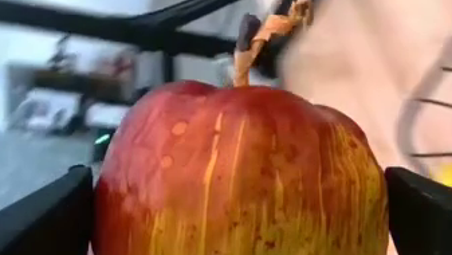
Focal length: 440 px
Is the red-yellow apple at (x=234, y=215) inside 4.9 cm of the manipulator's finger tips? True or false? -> true
